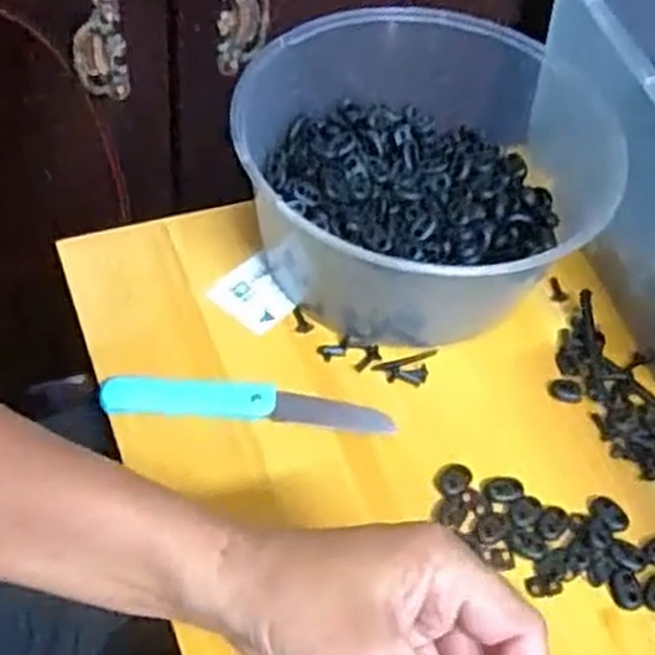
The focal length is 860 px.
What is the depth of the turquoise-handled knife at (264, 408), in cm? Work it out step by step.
Edges: (98, 395), (388, 415)
Actual size parallel to the image plane ≈ 16.9 cm
Size in the image = √((388 − 98)² + (415 − 395)²) = 291 px
Depth = focal length × actual size ÷ size in the image = 860 × 16.9 ÷ 291 = 49.9 cm
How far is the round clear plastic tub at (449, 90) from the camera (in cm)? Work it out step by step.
Edges: (234, 151), (627, 151)
Actual size parallel to the image plane ≈ 25.3 cm
Size in the image = 627 − 234 = 393 px
Depth = focal length × actual size ÷ size in the image = 860 × 25.3 ÷ 393 = 55.4 cm
